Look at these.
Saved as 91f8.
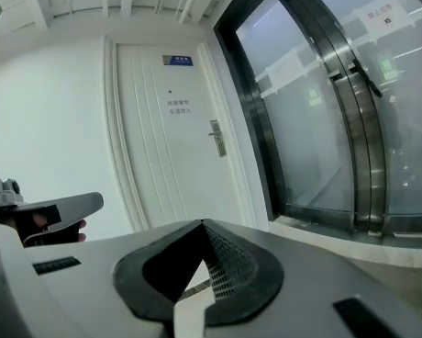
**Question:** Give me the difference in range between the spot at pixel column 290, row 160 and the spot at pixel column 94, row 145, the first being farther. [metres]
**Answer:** It's 0.452 m farther away.

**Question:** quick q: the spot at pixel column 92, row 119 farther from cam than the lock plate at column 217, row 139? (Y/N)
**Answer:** N

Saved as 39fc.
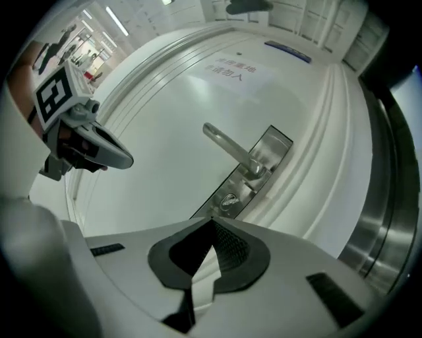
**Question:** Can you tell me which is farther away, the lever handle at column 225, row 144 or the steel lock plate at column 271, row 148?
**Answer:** The steel lock plate, I'd say.

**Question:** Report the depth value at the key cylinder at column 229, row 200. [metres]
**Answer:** 0.196 m.

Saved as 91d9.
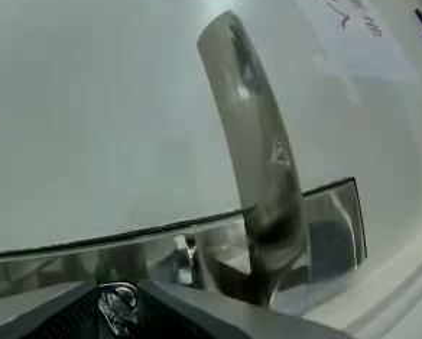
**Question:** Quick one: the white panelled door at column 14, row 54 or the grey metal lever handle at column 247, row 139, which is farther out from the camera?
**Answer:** The white panelled door is farther.

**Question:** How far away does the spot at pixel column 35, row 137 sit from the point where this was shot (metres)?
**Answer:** 0.111 m, roughly.

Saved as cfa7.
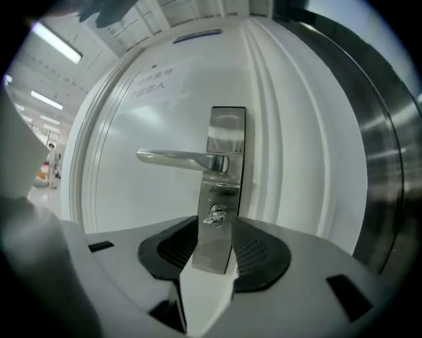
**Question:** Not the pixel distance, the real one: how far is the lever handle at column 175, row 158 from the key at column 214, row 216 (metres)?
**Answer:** About 0.107 m, straight-line.

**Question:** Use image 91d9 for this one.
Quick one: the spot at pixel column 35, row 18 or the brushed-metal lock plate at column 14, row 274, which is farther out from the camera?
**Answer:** The more distant is the spot at pixel column 35, row 18.

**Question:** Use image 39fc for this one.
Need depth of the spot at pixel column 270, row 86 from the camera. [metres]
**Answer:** The depth is 0.235 m.

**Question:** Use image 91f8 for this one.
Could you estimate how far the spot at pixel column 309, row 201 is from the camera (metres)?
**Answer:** Estimated at 1.125 m.

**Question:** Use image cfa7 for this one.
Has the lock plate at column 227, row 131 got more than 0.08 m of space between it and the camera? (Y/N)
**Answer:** Y

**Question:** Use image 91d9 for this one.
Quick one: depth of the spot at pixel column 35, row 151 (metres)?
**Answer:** I'd say 0.110 m.

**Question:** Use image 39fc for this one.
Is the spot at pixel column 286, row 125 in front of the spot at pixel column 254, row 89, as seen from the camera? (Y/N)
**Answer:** Y

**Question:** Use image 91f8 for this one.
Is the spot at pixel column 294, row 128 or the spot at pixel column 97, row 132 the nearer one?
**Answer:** Going with the spot at pixel column 97, row 132.

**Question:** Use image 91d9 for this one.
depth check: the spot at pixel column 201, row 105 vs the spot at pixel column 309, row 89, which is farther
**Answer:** The spot at pixel column 309, row 89, it's more distant.

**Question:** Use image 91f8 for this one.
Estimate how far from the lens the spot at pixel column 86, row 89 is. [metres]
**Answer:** Maybe 0.679 m.

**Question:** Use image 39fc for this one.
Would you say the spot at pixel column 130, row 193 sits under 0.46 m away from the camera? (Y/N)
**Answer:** Y

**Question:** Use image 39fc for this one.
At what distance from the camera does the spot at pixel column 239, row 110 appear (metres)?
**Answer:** Approximately 0.238 m.

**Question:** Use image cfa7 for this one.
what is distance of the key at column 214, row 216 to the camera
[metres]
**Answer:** It's about 0.151 m away.

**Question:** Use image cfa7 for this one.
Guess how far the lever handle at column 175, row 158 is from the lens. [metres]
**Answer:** Looks like 0.115 m.

